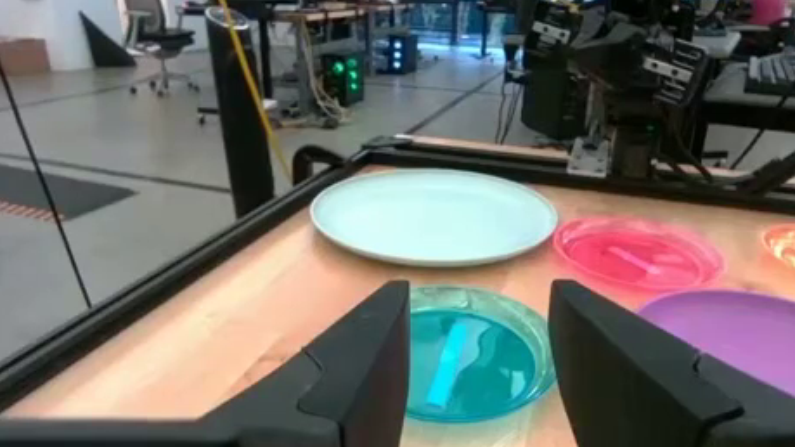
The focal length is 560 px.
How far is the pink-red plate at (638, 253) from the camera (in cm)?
52.4
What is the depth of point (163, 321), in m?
0.434
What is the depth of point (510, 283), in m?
0.501
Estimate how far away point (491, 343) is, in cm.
41.6
